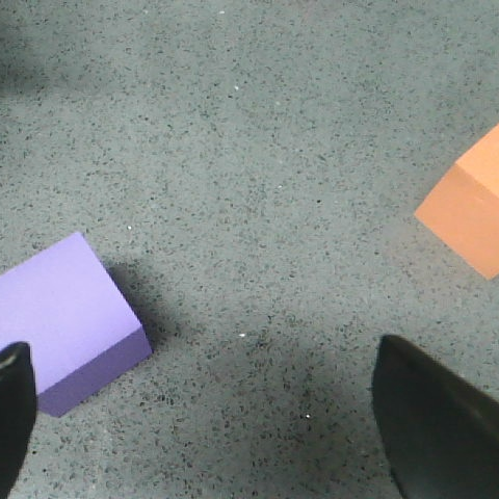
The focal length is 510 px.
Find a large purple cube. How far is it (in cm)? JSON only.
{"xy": [58, 301], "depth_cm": 24.0}
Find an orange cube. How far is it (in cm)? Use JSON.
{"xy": [481, 208], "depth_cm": 27.9}
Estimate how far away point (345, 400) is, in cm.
28.1
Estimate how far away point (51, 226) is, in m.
0.320
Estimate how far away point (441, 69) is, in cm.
37.8
